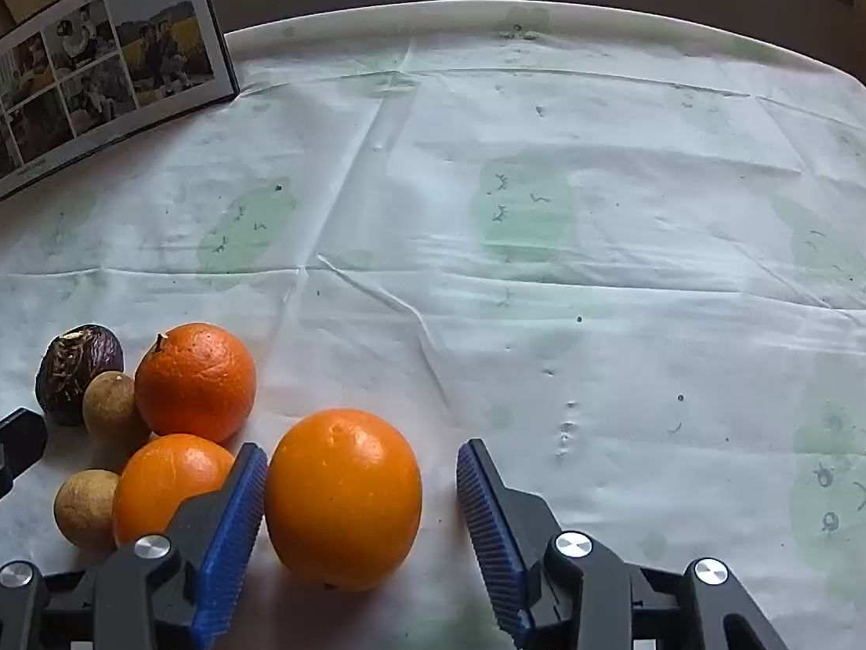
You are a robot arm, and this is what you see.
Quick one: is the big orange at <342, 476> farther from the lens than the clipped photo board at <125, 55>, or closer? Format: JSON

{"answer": "closer"}

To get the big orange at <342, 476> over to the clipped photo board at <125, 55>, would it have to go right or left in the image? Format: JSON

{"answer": "left"}

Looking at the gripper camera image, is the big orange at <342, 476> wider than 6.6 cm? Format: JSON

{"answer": false}

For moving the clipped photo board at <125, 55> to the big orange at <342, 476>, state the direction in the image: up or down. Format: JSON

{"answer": "down"}

